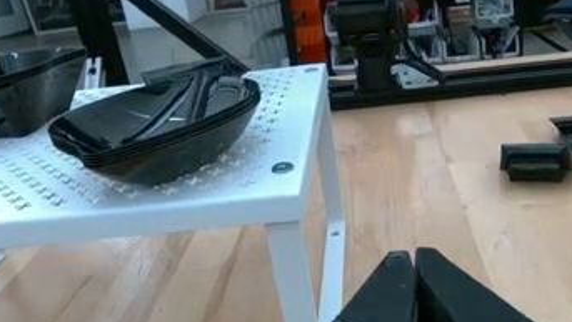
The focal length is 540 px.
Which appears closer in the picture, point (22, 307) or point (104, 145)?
point (104, 145)

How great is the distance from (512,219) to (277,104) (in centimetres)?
22.1

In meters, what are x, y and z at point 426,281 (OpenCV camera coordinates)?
(0.023, 0.019, 0.084)

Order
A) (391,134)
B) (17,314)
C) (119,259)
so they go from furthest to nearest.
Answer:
1. (391,134)
2. (119,259)
3. (17,314)

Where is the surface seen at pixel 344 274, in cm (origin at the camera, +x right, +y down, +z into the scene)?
(4.3, 8.3, 38.8)

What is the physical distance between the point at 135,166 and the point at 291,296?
0.279ft

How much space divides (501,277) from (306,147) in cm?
18.6

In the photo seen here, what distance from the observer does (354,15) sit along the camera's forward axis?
0.684 metres

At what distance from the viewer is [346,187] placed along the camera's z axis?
520mm

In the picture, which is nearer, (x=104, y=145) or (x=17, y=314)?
(x=104, y=145)

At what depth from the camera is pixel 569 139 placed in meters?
0.506

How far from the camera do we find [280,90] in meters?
0.355

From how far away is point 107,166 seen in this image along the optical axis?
217 millimetres

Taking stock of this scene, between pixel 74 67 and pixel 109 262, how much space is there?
16.4 centimetres

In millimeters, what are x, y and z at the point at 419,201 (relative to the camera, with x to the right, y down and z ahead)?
(120, 36, 470)

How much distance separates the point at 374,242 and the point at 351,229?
0.100 ft

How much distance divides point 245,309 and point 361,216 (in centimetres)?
14.1

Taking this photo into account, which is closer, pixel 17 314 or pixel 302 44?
pixel 17 314

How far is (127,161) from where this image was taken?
219mm

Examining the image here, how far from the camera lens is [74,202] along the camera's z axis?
0.790 feet

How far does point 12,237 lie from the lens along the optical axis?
23.6 centimetres

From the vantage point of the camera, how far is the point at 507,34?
229.7cm

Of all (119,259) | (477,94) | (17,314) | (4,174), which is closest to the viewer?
(4,174)
